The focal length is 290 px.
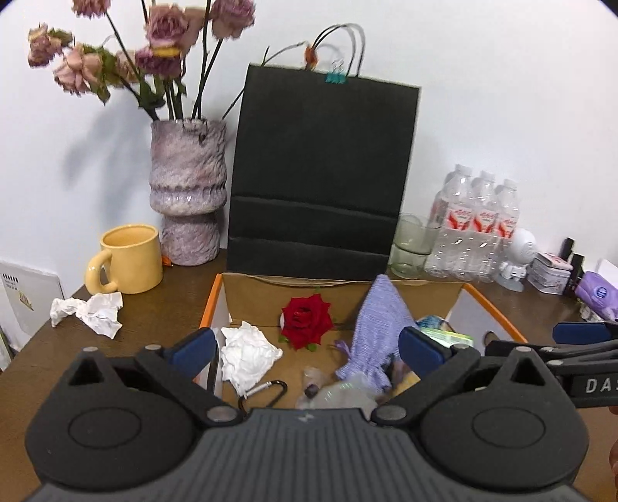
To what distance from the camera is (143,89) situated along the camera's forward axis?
32.2 cm

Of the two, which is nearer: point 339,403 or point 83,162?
point 339,403

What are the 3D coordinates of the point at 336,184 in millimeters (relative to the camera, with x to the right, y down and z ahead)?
(42, -107, 406)

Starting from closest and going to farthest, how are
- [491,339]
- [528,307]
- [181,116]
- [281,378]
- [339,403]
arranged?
[339,403] → [281,378] → [491,339] → [181,116] → [528,307]

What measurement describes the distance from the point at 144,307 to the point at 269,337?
7.10 inches

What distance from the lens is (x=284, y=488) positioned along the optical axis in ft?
0.123

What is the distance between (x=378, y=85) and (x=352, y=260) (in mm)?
270

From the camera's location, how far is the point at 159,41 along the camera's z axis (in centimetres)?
22.9

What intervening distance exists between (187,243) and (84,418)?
1.415 ft

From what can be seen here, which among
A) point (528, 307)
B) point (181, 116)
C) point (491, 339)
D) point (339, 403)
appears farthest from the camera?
point (528, 307)

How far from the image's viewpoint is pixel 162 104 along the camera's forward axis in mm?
348

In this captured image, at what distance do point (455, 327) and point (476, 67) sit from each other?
0.491 m

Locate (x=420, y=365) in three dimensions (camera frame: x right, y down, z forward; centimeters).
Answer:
(5.0, 4.7, 11.3)

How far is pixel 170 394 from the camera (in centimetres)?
6.5

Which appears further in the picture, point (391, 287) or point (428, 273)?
point (428, 273)

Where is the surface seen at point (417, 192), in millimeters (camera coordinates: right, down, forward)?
(215, -128, 523)

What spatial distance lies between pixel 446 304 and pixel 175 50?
482mm

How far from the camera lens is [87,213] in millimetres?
532

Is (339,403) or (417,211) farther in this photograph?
(417,211)

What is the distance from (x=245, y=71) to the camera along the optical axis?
1.393ft

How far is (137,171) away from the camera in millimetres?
501

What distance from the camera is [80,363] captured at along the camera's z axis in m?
0.067

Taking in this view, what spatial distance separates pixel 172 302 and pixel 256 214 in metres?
0.178
